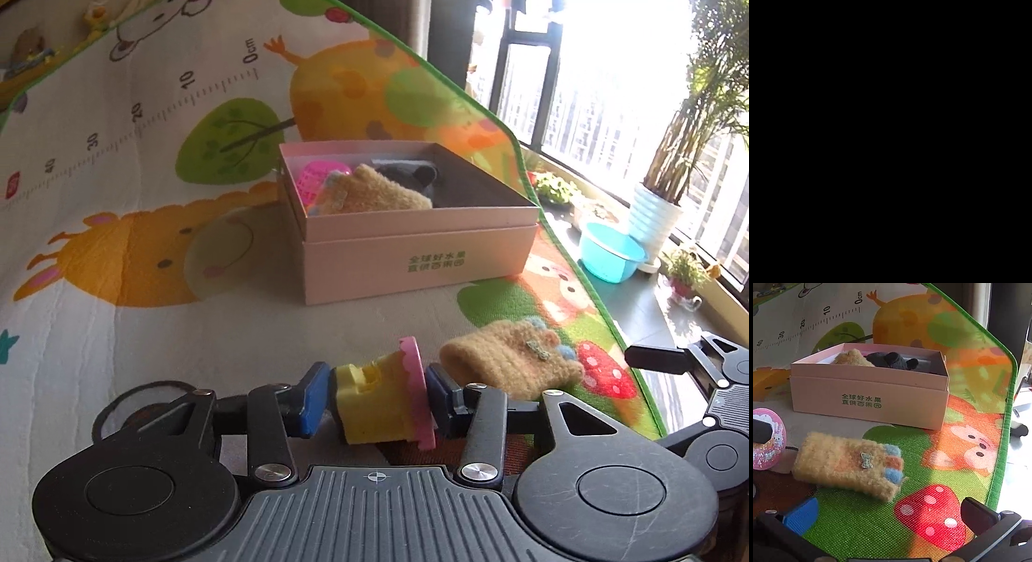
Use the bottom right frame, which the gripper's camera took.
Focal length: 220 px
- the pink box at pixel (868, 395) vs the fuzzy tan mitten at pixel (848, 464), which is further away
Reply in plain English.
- In this photo, of the pink box at pixel (868, 395) and the fuzzy tan mitten at pixel (848, 464), the more distant one is the pink box.
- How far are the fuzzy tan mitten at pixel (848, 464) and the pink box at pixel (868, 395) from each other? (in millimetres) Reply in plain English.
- The real-world distance between the fuzzy tan mitten at pixel (848, 464) and the pink box at pixel (868, 395) is approximately 105 mm.
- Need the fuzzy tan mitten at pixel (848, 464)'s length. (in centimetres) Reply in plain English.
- Based on the photo, the length of the fuzzy tan mitten at pixel (848, 464) is estimated at 8.9 cm.
